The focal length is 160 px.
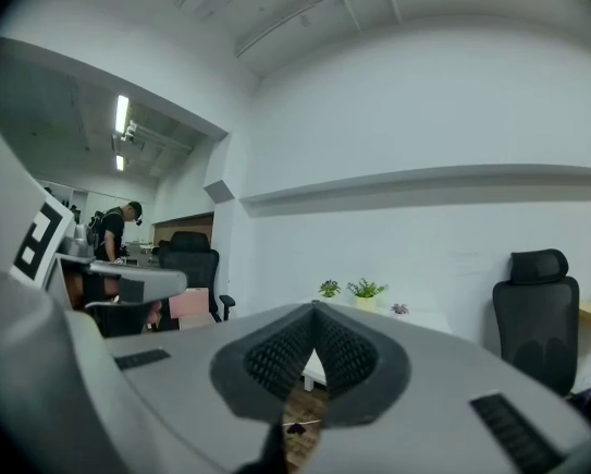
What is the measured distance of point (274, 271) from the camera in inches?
52.90

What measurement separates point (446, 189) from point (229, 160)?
5.568 ft

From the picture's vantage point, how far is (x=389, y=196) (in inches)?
34.19

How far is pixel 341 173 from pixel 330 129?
369mm

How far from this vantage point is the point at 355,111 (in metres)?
0.85

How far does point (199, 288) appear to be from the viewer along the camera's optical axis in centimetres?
129.0

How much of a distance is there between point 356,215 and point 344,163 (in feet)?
1.07

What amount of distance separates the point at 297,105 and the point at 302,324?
1615 millimetres

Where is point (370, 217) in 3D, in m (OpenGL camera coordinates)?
(0.456, 0.115, -0.930)

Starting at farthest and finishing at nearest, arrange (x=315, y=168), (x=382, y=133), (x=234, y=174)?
(x=234, y=174) > (x=315, y=168) > (x=382, y=133)

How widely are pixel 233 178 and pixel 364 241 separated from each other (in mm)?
1248

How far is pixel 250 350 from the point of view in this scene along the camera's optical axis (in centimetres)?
6.2

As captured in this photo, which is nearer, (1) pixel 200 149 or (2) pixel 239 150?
(2) pixel 239 150

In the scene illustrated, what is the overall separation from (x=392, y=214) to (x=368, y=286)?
43.7 cm

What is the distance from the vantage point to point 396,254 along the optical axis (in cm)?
82.6

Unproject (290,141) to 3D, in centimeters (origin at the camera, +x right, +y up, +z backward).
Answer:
(-5.4, 75.2, -117.0)

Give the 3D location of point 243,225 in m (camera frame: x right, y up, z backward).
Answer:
(-0.493, 0.108, -1.521)

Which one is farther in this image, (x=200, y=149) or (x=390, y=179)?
(x=200, y=149)

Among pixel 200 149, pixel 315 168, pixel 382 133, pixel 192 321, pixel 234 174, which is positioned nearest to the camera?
pixel 382 133

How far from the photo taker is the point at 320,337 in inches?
4.00

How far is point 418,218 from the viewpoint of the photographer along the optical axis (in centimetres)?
76.4

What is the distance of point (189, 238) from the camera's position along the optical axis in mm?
1371
